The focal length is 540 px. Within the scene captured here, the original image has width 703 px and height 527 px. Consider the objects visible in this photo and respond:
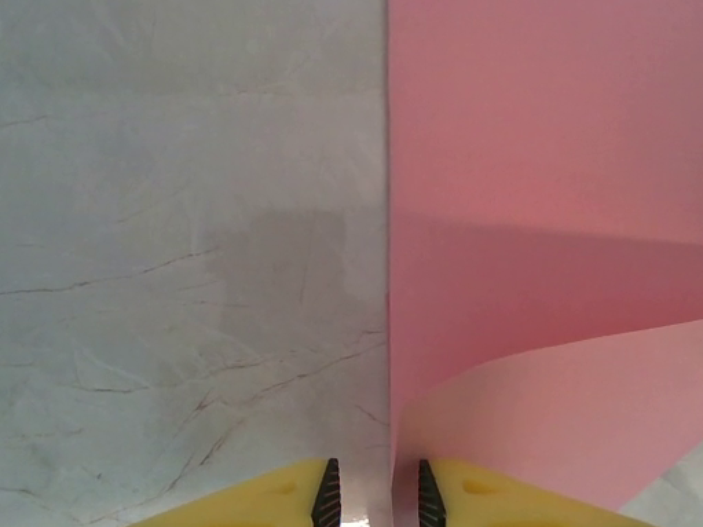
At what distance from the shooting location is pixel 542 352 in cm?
12.9

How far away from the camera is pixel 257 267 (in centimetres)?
12.0

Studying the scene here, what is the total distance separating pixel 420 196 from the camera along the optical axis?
0.124 m

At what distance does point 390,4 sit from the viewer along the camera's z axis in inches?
4.84

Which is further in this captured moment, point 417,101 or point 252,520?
point 417,101

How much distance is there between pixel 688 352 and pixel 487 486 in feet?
0.296

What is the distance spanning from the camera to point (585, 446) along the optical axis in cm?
13.1

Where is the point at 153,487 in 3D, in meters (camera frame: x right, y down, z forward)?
(-0.043, 0.049, 0.117)

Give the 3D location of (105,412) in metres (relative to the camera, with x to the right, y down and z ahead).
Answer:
(-0.052, 0.032, 0.116)

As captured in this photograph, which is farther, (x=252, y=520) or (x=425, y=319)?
(x=425, y=319)

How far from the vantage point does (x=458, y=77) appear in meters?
0.125

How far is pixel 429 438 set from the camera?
0.411 feet

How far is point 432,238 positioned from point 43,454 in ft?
0.315

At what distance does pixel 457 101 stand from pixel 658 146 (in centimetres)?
5.4

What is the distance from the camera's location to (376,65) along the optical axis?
0.123m

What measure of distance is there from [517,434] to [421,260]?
1.92 inches

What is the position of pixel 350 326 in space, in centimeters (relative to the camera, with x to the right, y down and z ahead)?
(0.0, 1.4, 12.3)

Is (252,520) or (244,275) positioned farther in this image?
(244,275)

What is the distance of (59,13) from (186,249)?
0.178 ft

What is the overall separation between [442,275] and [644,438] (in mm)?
69

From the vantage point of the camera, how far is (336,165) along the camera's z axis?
122mm
